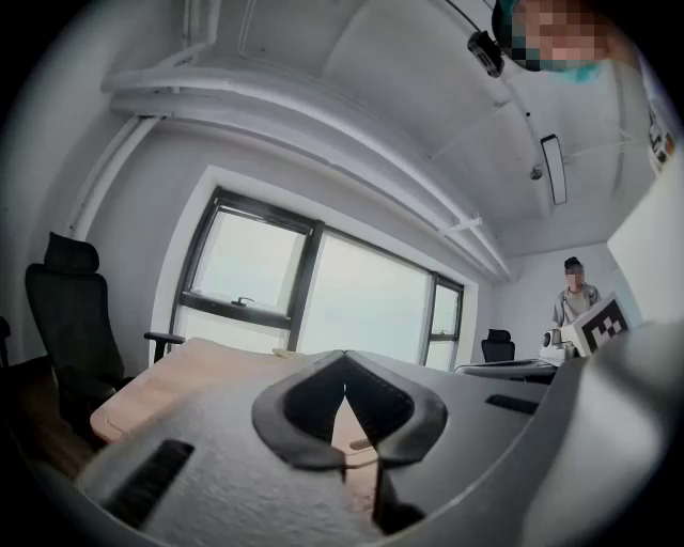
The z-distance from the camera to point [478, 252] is 1.7m.
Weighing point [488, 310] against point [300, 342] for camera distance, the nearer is point [300, 342].
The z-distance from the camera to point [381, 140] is 0.8m.
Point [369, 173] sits 1.0m from the camera.
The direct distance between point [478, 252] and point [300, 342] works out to 2.3m.
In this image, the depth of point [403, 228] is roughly 1.5m.
